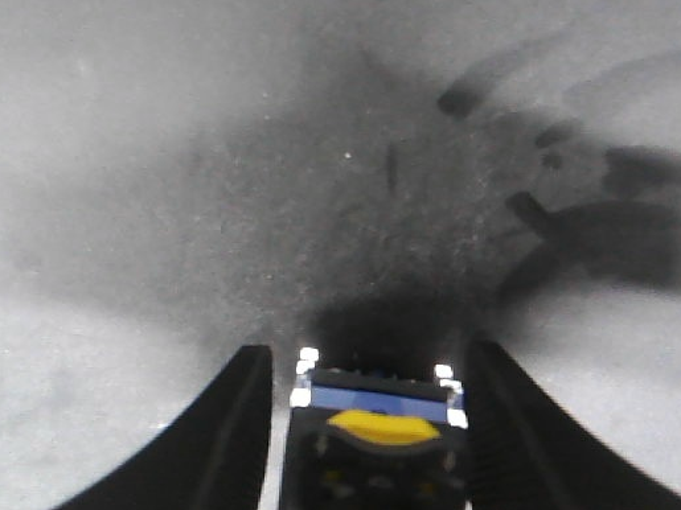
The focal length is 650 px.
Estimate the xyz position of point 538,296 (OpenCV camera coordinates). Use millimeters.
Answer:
(37, 8, 123)

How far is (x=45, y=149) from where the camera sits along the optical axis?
0.398 ft

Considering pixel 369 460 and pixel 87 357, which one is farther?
pixel 87 357

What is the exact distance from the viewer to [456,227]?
12.1 cm

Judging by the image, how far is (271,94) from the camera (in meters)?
0.117

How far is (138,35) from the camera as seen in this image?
115 mm

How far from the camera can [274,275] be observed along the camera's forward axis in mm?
125

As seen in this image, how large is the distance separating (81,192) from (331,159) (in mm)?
46

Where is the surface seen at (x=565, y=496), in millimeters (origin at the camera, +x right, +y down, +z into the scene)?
(25, 26, 72)

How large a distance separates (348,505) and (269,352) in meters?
0.029

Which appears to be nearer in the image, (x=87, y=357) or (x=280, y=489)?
(x=280, y=489)

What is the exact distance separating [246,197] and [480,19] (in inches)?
2.06

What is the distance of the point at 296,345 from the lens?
5.03 inches

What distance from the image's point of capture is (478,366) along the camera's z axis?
10.8cm

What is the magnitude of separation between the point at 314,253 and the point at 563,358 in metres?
0.052

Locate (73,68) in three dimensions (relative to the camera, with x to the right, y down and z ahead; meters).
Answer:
(-0.047, -0.033, 0.118)

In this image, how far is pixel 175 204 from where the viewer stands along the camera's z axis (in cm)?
12.3

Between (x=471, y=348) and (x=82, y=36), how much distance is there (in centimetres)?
8.7

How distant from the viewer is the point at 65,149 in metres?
0.121

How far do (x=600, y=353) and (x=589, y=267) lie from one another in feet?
0.057
